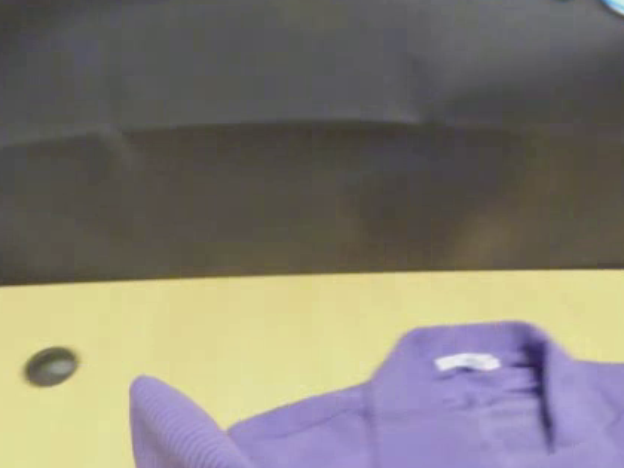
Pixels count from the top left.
<question>If I drew a straight line from the purple sleeve at pixel (183, 459) to the collar at pixel (464, 398), how long would it be?
A) 51 cm B) 103 cm C) 25 cm D) 13 cm</question>
<answer>C)</answer>
<question>How far is the purple sleeve at pixel (183, 459) from where the picture was taken?
A) 14 cm B) 63 cm C) 30 cm D) 132 cm</question>
<answer>A)</answer>
<question>Which is closer to the camera if you compare the collar at pixel (464, 398) and the spot at pixel (127, 452)?
A) the collar at pixel (464, 398) B) the spot at pixel (127, 452)</question>
<answer>B)</answer>
<question>Which is farther from the spot the photo was taken from, the spot at pixel (92, 165) or the spot at pixel (241, 342)?
A) the spot at pixel (241, 342) B) the spot at pixel (92, 165)</question>
<answer>B)</answer>
<question>How far does the camera sit from the spot at pixel (587, 164)?
A) 51 cm B) 98 cm</question>
<answer>A)</answer>
<question>depth from camera for the spot at pixel (534, 63)
A) 217 cm B) 130 cm C) 78 cm D) 47 cm</question>
<answer>D)</answer>
<question>Measured from the camera, is the spot at pixel (262, 317) farther than the spot at pixel (439, 467)?
A) Yes B) No</question>
<answer>A)</answer>
